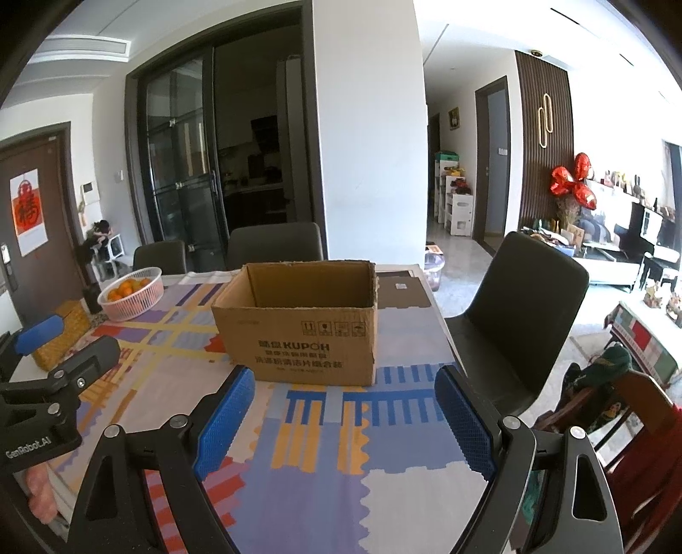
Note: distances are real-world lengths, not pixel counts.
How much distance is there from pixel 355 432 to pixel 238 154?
12.904ft

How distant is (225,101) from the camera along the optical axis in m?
2.72

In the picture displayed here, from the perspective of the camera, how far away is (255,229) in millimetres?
924

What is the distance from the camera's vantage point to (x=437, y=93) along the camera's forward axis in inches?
125.26

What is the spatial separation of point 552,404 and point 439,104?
481.1cm

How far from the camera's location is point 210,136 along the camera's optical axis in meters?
1.35

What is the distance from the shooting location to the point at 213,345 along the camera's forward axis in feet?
1.62

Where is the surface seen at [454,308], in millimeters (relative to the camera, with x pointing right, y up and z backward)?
(827, -115, -1869)

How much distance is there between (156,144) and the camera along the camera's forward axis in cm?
137.5

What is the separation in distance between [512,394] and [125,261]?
2566 mm

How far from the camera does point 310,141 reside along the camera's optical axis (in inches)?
49.92

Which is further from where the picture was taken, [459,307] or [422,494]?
[459,307]

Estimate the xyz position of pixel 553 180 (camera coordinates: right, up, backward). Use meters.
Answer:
(1.949, 1.051, -1.700)

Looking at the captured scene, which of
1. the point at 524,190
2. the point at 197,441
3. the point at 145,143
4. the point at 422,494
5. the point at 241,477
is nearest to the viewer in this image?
the point at 197,441

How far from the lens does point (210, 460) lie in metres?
0.06

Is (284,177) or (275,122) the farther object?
(275,122)

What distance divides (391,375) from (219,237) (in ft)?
5.63

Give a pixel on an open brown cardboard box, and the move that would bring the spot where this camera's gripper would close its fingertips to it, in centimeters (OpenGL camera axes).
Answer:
(298,323), offset (-6.1, -0.2, -20.4)
